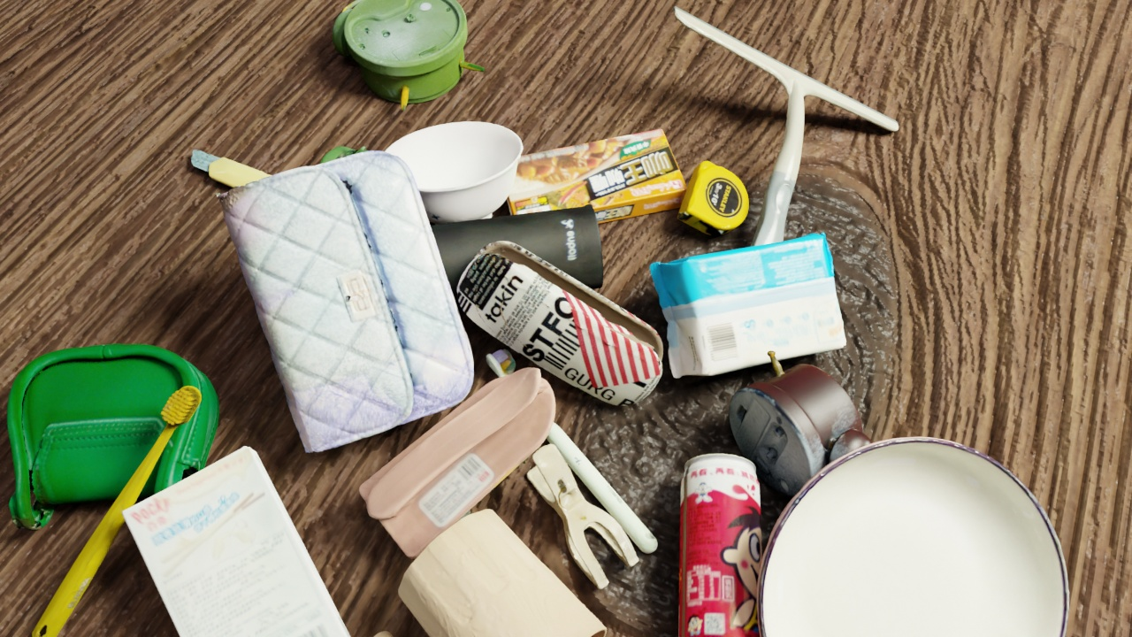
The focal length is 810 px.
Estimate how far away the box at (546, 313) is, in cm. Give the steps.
Edges: (465, 269), (658, 383)
Real size across the line of sight ≈ 16.8 cm
Size in pixels = sqrt((658 - 465)^2 + (383 - 269)^2) = 224 px
Distance = focal length * real size / size in pixels = 810 * 16.8 / 224 = 60.8 cm
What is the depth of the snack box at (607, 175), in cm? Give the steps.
Edges: (507, 199), (679, 166)
Real size across the line of sight ≈ 15.4 cm
Size in pixels = sqrt((679 - 507)^2 + (199 - 166)^2) = 175 px
Distance = focal length * real size / size in pixels = 810 * 15.4 / 175 = 71.3 cm
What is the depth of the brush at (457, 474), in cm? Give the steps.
Edges: (382, 525), (550, 384)
Real size across the line of sight ≈ 14.8 cm
Size in pixels = sqrt((550 - 382)^2 + (525 - 384)^2) = 219 px
Distance = focal length * real size / size in pixels = 810 * 14.8 / 219 = 54.7 cm
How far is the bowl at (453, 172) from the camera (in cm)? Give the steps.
Edges: (385, 150), (522, 150)
Real size across the line of sight ≈ 11.5 cm
Size in pixels = 522 - 385 = 137 px
Distance = focal length * real size / size in pixels = 810 * 11.5 / 137 = 68.0 cm
